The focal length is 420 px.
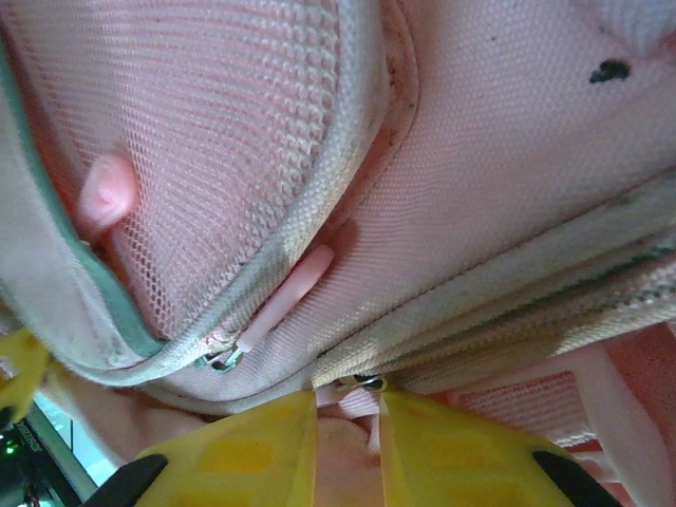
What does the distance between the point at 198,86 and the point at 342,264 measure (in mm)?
44

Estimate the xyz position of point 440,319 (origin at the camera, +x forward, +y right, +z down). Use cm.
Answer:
(7.3, 1.8, 1.1)

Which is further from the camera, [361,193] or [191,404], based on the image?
[191,404]

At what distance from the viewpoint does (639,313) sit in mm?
61

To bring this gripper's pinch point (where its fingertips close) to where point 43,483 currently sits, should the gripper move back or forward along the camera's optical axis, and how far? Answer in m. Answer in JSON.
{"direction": "forward", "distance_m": 0.281}

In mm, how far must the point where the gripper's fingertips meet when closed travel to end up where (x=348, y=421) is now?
11

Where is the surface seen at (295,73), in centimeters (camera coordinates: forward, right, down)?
(6.5, -0.7, -2.9)

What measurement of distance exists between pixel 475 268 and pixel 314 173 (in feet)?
0.102

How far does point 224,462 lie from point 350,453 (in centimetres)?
4.7

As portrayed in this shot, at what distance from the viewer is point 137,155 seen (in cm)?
9.3

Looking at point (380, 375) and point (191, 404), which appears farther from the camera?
point (191, 404)

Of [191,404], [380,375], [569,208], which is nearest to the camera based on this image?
[569,208]

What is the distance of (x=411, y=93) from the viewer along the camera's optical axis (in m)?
0.069

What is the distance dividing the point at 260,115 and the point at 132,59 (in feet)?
0.125

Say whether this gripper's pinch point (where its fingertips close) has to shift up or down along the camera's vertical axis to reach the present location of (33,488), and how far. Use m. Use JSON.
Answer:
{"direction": "down", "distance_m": 0.173}

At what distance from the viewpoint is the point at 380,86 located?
0.065 m

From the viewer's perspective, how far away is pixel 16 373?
139 mm

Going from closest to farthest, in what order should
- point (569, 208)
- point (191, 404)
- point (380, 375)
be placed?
point (569, 208) → point (380, 375) → point (191, 404)

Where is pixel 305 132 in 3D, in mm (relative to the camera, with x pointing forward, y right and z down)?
(68, -5, -20)

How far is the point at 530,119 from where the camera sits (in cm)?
6.2

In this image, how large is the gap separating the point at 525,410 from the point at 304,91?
2.83 inches

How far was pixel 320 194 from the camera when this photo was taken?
72 millimetres

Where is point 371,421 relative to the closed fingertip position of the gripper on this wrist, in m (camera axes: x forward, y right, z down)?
(0.009, 0.006, 0.006)

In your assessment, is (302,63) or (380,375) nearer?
(302,63)

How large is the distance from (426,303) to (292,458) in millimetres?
33

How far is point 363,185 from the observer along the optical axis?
0.078m

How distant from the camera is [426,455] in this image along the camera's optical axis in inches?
2.48
